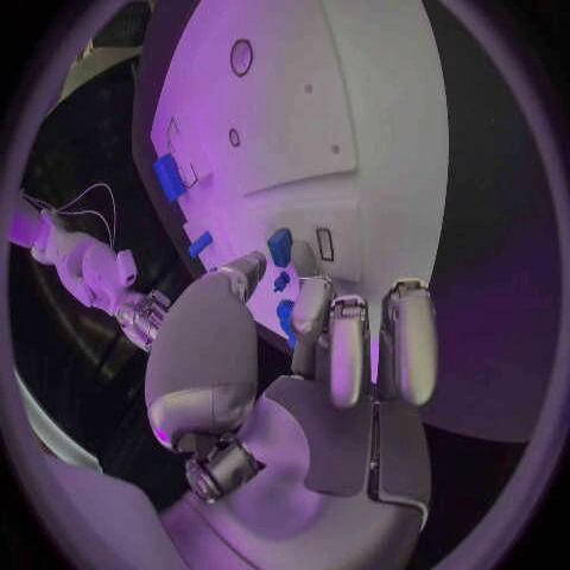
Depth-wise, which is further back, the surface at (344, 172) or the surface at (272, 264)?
the surface at (272, 264)
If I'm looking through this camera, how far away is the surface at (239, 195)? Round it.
15 centimeters
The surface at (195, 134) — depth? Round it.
13 centimeters
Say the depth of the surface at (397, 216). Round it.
8 centimeters
